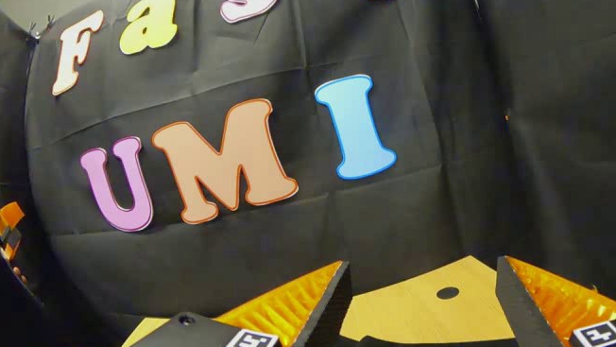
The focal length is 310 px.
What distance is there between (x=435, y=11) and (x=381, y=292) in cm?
98.9

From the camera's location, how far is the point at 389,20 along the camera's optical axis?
84.9cm

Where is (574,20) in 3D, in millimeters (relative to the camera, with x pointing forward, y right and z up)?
(519, 690, 486)

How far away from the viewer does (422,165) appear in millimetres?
831

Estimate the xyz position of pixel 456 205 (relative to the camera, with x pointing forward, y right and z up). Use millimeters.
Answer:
(833, 428, -112)

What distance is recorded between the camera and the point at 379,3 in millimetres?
852

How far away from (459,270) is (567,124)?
58.3 cm

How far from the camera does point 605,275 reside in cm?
59.6

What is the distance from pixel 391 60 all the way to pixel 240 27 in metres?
0.49

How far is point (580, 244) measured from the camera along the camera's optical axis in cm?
68.5

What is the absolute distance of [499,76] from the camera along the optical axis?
870 mm

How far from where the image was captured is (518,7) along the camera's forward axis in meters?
0.70

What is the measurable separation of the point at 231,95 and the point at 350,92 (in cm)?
34.9

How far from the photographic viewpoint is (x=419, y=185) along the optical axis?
82.8 centimetres

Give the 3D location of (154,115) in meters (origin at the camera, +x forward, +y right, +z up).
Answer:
(0.867, -0.491, 0.180)

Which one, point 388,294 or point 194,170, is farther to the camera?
point 194,170

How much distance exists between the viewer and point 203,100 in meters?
0.86

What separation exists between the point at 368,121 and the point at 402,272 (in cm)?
49.9

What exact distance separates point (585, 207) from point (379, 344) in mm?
743

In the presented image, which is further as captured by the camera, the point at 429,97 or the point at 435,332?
the point at 429,97

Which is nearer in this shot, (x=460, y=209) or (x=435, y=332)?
(x=435, y=332)
